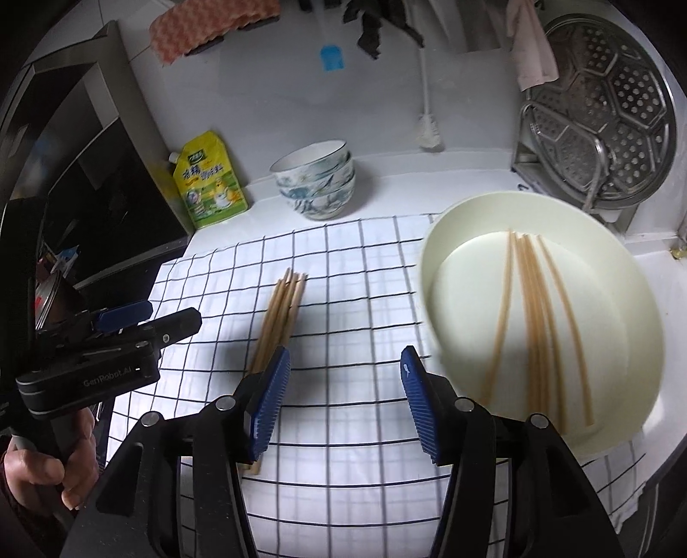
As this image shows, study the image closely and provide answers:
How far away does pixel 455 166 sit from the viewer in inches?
17.08

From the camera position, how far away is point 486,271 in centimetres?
26.1

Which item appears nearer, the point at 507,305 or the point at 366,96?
the point at 507,305

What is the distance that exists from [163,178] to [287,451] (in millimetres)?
486

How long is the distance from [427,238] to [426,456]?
0.194 meters

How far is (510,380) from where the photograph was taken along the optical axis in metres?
0.188

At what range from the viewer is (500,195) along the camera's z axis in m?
0.255

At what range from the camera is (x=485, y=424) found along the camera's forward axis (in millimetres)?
65

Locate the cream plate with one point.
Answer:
[635, 326]

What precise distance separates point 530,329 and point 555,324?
0.036 m

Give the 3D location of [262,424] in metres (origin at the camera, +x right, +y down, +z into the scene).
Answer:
(-0.027, 0.043, 0.076)

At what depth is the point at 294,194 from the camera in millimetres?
344

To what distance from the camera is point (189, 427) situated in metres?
0.067

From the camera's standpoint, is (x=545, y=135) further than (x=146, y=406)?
Yes

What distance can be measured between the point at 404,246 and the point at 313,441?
0.824 feet

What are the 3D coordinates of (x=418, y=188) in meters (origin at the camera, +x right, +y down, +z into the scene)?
(0.128, -0.181, 0.420)

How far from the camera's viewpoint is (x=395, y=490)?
174 mm

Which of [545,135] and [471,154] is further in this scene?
[471,154]
